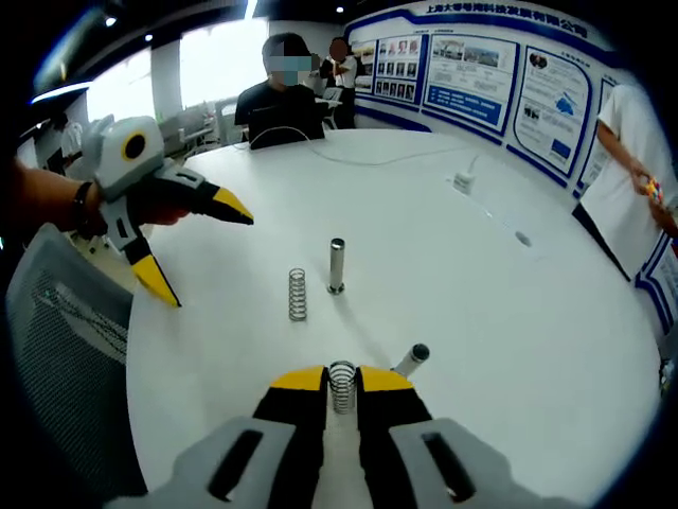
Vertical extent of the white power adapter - 4 cm.
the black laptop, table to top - 10 cm.
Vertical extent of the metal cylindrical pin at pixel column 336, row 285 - 6 cm.
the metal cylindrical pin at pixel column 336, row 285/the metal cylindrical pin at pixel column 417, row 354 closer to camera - The metal cylindrical pin at pixel column 417, row 354.
